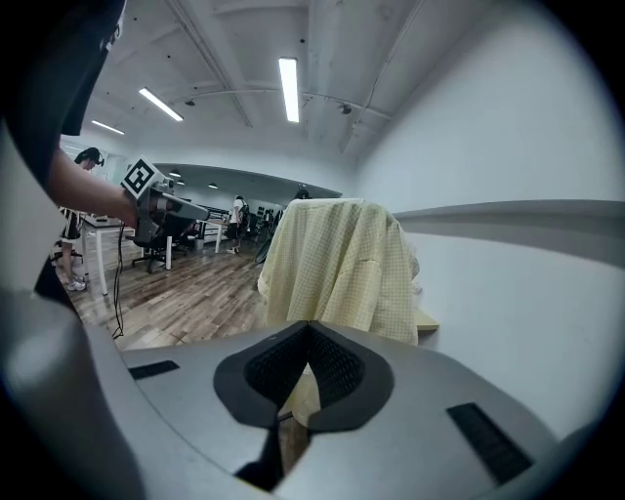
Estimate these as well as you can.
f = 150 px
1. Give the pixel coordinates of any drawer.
no drawer in this image
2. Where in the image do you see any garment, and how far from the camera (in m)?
(337, 269), 0.24 m
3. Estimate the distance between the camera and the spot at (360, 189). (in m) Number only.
2.73
